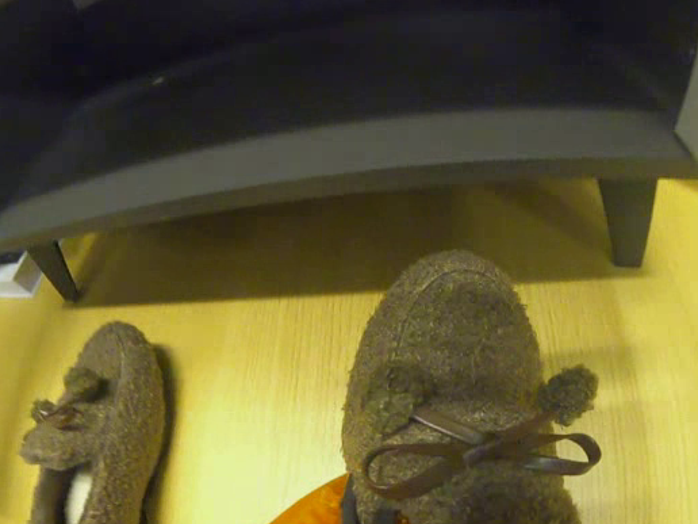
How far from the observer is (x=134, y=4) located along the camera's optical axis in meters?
0.323

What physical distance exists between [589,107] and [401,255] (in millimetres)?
173

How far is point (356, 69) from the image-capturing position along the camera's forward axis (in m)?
0.263

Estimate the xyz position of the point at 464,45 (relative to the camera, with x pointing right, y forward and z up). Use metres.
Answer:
(0.077, 0.260, 0.173)

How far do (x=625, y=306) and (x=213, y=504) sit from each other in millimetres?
299

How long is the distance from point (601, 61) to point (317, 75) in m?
0.186

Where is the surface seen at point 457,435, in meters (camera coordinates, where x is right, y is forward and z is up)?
(0.028, 0.102, -0.051)

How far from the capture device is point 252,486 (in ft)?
0.716

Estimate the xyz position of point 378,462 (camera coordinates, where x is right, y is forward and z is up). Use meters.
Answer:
(0.007, 0.104, -0.060)

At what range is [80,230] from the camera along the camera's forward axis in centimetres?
23.2

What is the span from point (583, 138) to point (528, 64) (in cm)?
9.4

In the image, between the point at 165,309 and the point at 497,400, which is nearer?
the point at 497,400

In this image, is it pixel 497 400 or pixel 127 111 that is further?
pixel 127 111

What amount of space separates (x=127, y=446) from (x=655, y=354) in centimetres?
32.5

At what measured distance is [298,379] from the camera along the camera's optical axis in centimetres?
26.1

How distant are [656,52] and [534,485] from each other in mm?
220

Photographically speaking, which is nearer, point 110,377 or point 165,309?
point 110,377

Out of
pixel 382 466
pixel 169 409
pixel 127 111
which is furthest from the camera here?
pixel 127 111

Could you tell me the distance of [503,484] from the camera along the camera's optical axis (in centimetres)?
9.0

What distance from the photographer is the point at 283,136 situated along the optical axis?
0.225 m

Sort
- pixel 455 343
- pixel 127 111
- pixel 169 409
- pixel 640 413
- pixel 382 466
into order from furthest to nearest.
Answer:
pixel 127 111 > pixel 169 409 > pixel 640 413 > pixel 455 343 > pixel 382 466

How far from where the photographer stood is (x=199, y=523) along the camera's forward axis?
0.206 metres

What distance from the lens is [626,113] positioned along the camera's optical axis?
17.5 cm
